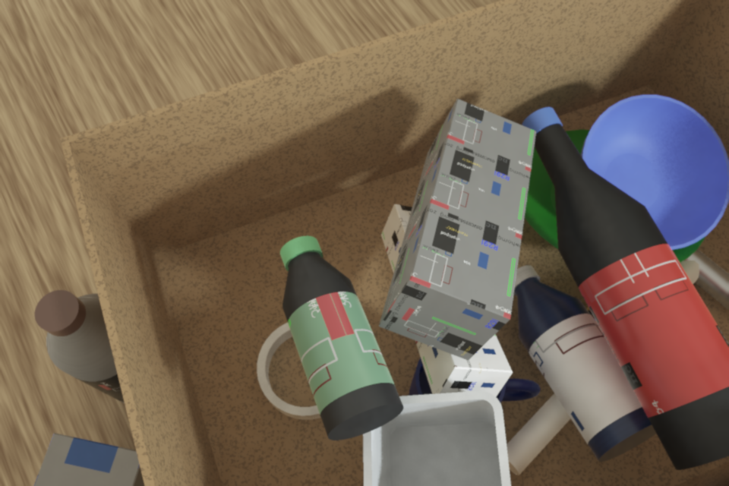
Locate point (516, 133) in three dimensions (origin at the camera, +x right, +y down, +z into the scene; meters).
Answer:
(0.121, -0.087, 0.518)

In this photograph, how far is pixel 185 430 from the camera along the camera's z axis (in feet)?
1.691

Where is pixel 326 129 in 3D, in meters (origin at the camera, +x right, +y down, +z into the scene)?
(-0.035, -0.102, 0.587)

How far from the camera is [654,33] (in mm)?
660

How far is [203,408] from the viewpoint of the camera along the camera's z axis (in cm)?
61.1

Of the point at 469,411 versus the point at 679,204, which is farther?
the point at 679,204

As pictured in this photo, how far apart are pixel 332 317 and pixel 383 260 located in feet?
0.787

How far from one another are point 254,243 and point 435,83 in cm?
24.7

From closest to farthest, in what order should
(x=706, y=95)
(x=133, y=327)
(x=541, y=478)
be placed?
(x=133, y=327), (x=541, y=478), (x=706, y=95)

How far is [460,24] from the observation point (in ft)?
1.730

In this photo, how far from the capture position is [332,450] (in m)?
0.596

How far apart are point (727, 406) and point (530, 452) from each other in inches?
7.02

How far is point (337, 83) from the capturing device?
0.533 metres

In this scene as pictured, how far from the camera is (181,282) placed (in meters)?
0.662

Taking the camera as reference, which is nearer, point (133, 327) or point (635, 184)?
point (133, 327)

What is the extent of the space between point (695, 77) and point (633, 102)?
0.113 meters

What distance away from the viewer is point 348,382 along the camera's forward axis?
41.5 centimetres
